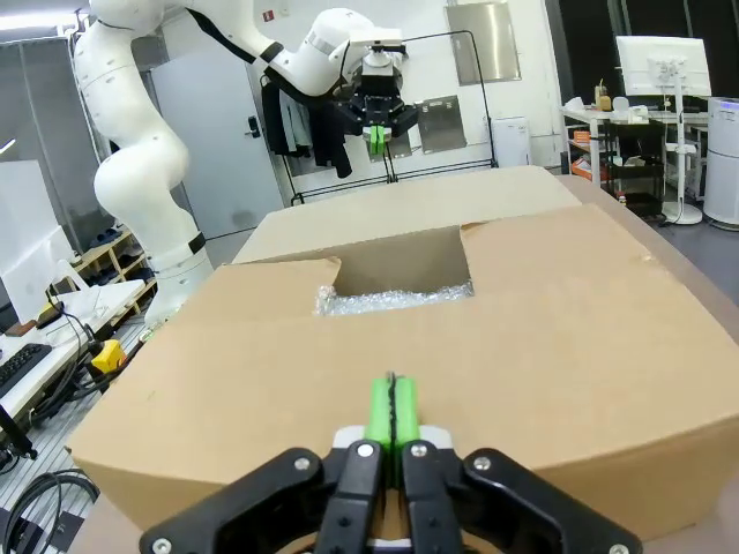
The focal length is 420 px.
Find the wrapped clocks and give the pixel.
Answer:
(393, 298)

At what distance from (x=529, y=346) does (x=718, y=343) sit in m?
0.100

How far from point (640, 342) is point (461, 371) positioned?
0.088 m

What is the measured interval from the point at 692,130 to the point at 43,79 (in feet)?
16.513

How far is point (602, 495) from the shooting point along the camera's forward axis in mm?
133

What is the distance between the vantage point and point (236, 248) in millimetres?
3760

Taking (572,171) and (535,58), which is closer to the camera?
(572,171)

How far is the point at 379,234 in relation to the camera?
36.3 cm

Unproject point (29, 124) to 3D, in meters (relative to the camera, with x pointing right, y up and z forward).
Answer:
(-2.532, 1.211, 2.131)

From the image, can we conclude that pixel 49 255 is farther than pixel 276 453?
Yes

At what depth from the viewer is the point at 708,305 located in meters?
0.305

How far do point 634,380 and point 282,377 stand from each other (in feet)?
0.549

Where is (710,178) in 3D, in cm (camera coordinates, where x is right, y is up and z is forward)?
(231.1, 73.7, 204.5)

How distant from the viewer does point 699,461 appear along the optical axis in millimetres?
122

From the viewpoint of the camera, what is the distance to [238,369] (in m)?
0.219

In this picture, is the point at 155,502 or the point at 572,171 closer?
the point at 155,502

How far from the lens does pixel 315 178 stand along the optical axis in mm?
4176

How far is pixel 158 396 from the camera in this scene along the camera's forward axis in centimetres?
21.0
